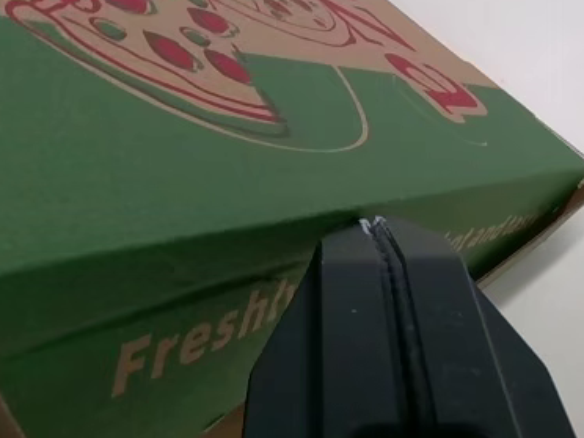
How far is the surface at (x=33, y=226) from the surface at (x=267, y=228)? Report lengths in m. 0.031 m.
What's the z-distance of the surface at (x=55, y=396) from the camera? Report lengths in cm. 8.2 cm.
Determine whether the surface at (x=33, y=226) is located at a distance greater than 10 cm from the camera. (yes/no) No.
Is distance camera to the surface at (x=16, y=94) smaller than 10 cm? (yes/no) Yes.
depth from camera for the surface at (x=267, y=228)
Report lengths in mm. 88 mm.
